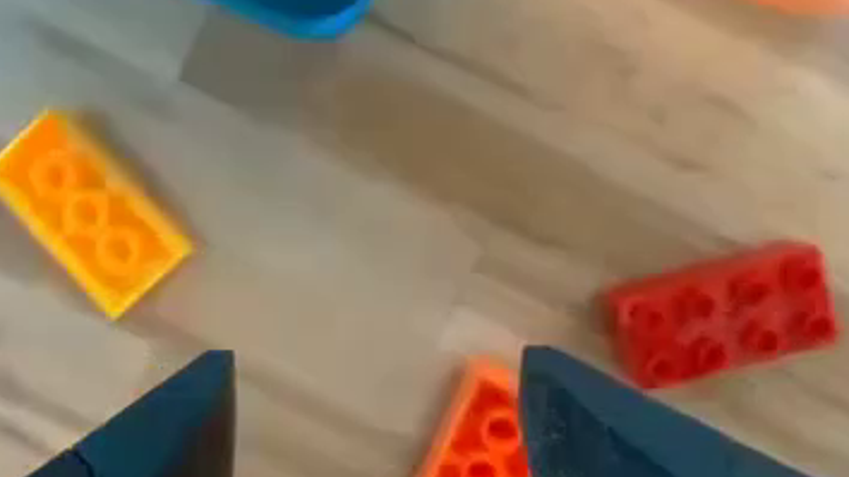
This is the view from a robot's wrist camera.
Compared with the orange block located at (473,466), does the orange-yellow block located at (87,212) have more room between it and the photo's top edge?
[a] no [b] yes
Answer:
[a] no
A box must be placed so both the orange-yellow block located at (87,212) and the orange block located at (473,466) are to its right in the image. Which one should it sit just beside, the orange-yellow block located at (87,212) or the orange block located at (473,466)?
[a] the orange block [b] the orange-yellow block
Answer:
[b] the orange-yellow block
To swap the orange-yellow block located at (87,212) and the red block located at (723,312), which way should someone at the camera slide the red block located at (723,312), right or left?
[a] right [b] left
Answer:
[b] left
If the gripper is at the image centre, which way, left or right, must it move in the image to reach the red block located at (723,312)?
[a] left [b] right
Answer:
[b] right
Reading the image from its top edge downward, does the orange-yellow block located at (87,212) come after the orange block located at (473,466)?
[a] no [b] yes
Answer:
[a] no
